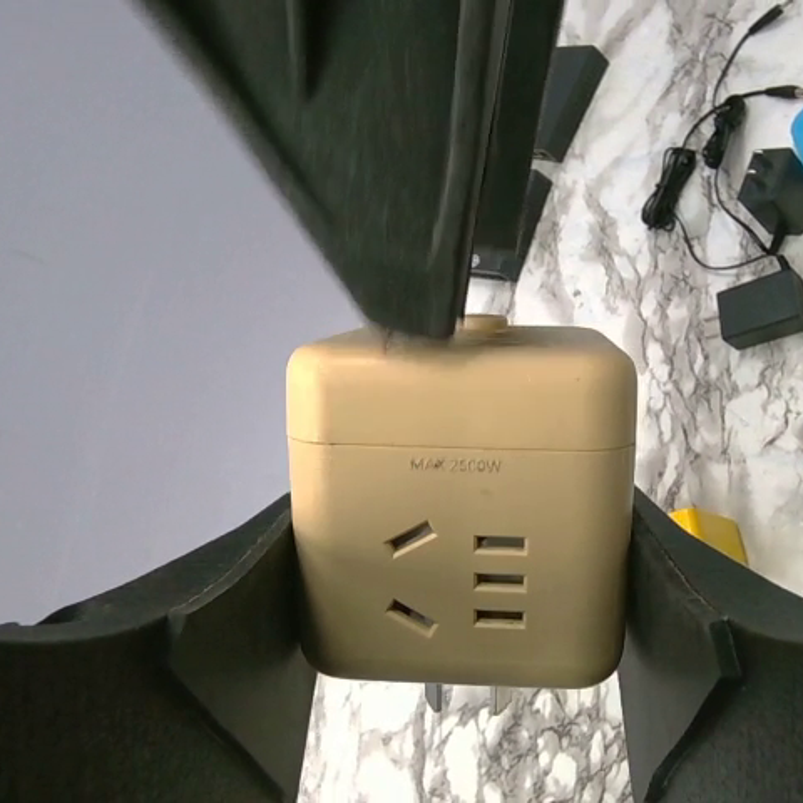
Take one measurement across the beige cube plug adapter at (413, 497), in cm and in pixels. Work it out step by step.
True span ≈ 5.5 cm
Opposite edges: (291, 492), (631, 506)
Span in pixels = √((631 − 291)² + (506 − 492)²) = 340 px
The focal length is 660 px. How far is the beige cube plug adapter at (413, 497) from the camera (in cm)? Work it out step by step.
Depth = focal length × true span ÷ span in pixels = 660 × 5.5 ÷ 340 = 10.7 cm
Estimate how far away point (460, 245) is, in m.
0.088
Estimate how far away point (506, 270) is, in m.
0.594
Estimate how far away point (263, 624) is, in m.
0.098
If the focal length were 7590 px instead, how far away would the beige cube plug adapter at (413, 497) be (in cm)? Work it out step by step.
Depth = focal length × true span ÷ span in pixels = 7590 × 5.5 ÷ 340 = 122.8 cm
